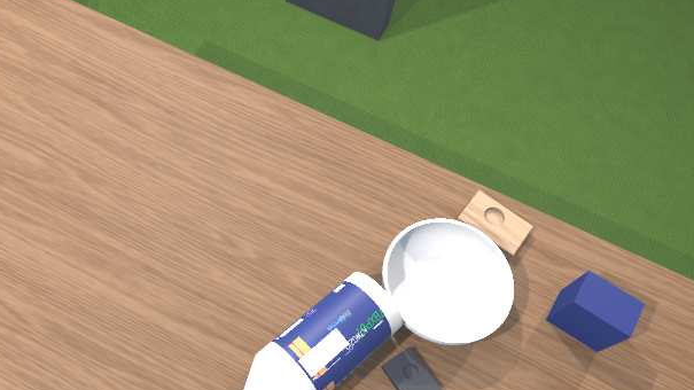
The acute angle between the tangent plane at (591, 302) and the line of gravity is 90°.
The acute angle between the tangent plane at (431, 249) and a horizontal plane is 31°.
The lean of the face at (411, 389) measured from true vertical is 90°.
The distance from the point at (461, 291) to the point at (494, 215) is 4 inches.
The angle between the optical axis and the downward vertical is 30°.
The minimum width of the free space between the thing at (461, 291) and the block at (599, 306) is 2 inches.
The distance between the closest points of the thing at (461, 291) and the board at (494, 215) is 1 inch.
